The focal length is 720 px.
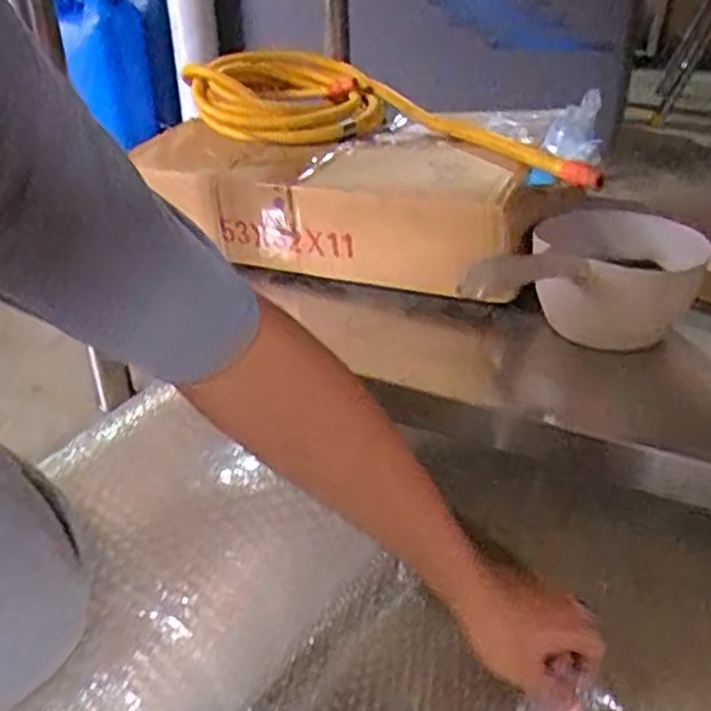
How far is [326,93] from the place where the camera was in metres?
0.978

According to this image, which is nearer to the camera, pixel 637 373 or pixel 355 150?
pixel 637 373

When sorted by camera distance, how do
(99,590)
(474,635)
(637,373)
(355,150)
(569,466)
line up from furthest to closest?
(355,150)
(637,373)
(569,466)
(474,635)
(99,590)

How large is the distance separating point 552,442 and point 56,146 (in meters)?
0.458

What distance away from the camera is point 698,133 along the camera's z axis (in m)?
2.037

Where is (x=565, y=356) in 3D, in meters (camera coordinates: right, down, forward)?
(0.215, 0.002, 0.738)

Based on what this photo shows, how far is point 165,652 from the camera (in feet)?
1.447

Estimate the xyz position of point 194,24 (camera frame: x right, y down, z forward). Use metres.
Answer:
(-0.398, -0.817, 1.784)

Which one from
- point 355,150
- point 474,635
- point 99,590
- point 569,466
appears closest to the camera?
point 99,590

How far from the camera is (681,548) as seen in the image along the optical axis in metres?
0.597

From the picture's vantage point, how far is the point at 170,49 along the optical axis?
184.5cm

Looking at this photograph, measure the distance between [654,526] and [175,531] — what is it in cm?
38.9

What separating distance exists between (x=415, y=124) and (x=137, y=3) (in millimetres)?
1299

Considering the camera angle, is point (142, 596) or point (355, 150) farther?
point (355, 150)

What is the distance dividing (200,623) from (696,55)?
2.089 metres

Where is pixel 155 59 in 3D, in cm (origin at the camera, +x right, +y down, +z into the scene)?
(-52.2, -77.2, 187.9)

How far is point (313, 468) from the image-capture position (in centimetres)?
42.9

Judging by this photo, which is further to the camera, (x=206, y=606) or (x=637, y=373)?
(x=637, y=373)

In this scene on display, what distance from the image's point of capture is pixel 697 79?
215.0 cm

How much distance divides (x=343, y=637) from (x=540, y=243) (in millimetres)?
383

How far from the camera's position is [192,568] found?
467 mm

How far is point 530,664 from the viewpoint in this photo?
0.504m

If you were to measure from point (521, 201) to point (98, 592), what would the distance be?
521 mm
